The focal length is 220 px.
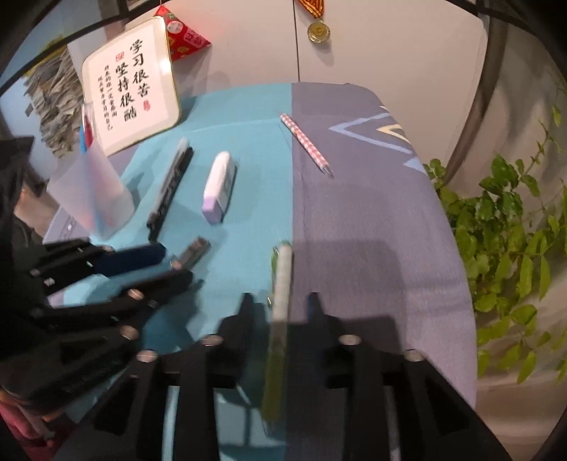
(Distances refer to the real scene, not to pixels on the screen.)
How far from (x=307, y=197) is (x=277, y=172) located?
0.046 metres

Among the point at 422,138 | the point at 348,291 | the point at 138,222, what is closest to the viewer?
the point at 348,291

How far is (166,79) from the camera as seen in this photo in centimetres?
25.0

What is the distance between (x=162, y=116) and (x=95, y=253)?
0.291 meters

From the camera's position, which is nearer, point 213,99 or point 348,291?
point 348,291

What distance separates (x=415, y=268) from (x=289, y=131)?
0.702 feet

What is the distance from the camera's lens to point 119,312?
0.080m

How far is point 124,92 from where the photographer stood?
0.780 ft

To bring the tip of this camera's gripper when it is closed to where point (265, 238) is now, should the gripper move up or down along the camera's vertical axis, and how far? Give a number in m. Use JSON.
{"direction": "up", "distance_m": 0.039}

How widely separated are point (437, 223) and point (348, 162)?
0.360 feet

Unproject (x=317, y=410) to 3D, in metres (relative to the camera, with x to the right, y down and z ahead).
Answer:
(0.022, 0.102, 0.102)

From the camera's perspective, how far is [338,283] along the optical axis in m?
0.146

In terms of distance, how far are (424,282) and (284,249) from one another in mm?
110

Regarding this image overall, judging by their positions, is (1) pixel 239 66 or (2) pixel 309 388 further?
(1) pixel 239 66

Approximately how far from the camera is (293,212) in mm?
183

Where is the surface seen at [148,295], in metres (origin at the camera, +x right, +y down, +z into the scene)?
(-0.077, 0.031, 0.107)

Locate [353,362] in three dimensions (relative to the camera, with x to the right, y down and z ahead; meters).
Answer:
(0.026, 0.043, 0.067)

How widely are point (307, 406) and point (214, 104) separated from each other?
44.4cm

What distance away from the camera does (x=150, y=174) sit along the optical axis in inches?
9.39

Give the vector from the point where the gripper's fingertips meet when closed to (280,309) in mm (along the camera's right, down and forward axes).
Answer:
(-2, 6, 5)

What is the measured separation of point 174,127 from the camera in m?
0.302

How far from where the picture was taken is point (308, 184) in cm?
19.9

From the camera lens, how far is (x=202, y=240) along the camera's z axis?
0.168m

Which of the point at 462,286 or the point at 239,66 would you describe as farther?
the point at 239,66

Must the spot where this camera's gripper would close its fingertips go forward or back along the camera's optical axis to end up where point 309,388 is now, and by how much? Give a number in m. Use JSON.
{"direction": "back", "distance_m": 0.018}

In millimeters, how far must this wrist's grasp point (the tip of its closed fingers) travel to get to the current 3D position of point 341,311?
39

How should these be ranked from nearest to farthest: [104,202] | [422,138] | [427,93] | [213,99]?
1. [104,202]
2. [213,99]
3. [427,93]
4. [422,138]
